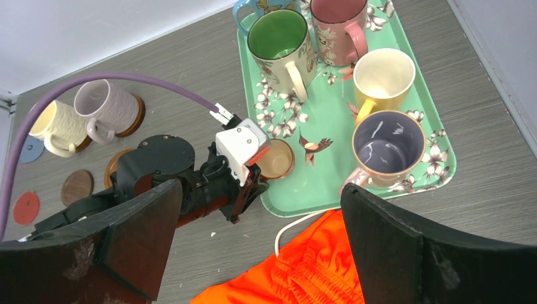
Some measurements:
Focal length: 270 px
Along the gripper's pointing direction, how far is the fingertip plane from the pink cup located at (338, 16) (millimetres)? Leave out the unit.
348
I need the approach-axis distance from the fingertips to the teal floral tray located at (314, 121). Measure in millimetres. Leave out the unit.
285
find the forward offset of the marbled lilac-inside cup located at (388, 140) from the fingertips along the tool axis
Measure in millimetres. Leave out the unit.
211
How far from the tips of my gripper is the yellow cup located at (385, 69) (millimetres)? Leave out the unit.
356
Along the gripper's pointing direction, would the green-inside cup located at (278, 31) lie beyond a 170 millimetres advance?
yes
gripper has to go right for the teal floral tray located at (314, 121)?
yes
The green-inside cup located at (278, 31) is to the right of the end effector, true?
yes
